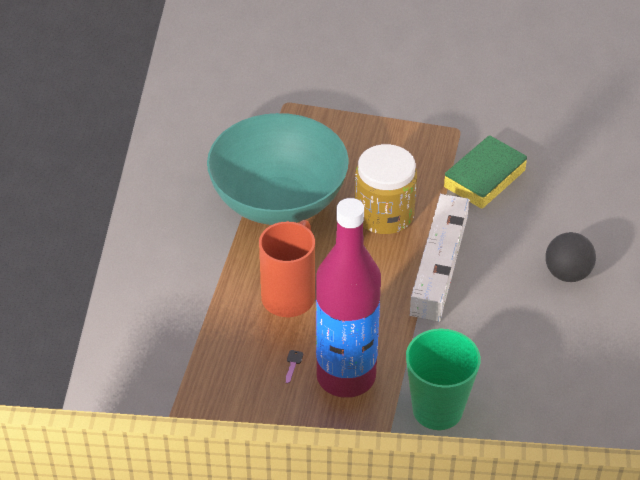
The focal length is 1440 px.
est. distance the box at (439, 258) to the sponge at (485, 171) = 0.19 metres
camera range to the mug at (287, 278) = 1.83 metres
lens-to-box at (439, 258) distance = 1.91 metres
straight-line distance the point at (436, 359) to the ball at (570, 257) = 0.25 metres
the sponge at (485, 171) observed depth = 2.03 metres
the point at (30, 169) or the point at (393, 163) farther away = the point at (30, 169)
